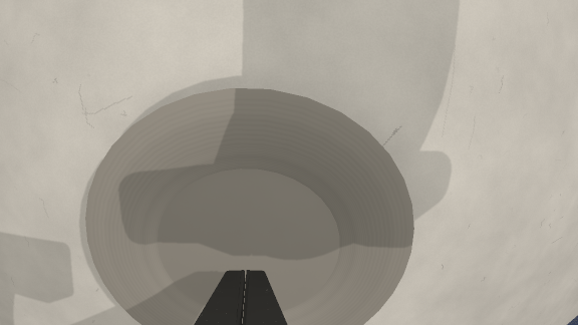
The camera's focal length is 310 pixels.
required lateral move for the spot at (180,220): left
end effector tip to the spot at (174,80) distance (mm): 93
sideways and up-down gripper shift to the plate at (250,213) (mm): right 2, up 24
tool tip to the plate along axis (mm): 17
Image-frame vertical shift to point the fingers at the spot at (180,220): up
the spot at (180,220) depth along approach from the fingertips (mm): 16
